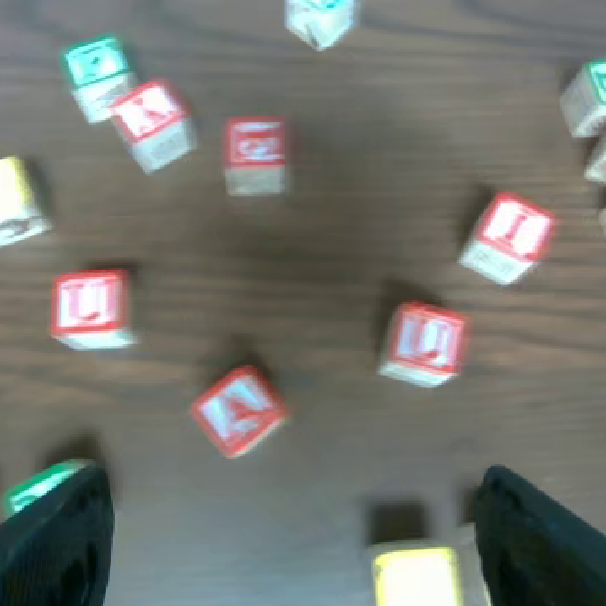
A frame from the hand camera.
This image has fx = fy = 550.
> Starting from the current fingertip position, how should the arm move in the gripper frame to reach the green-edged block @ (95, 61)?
Left 106 millimeters / up 60 millimeters / forward 256 millimeters.
